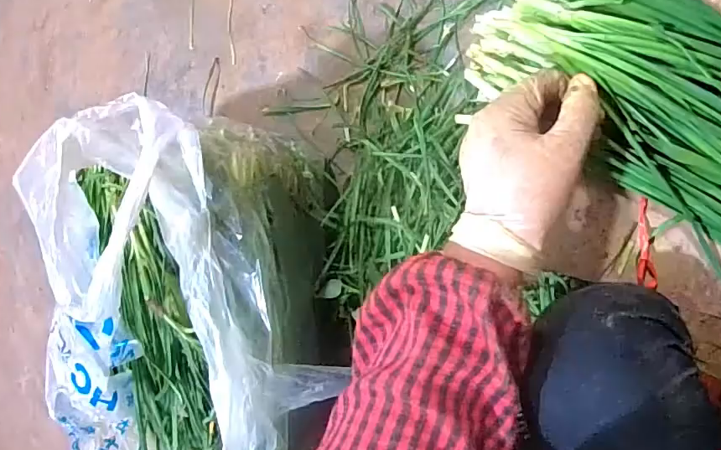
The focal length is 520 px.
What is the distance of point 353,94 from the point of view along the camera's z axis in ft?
2.536

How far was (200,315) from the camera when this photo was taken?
0.527m

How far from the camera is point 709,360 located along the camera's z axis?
23.34 inches

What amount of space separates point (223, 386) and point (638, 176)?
44.8 centimetres

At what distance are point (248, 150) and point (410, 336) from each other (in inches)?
15.02

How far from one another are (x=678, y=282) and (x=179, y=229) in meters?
0.476

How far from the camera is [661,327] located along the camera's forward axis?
0.279m

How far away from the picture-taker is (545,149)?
0.895 ft

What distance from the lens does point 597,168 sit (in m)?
0.363

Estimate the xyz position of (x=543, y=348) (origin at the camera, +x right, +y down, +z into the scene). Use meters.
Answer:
(0.111, 0.078, 0.299)

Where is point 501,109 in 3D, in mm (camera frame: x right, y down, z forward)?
(80, -68, 287)

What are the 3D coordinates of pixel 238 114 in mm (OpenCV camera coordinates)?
(-216, -184, 859)

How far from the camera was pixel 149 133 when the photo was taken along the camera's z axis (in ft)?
1.428

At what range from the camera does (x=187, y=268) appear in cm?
52.6

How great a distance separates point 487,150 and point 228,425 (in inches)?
16.03

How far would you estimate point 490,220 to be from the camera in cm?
28.7
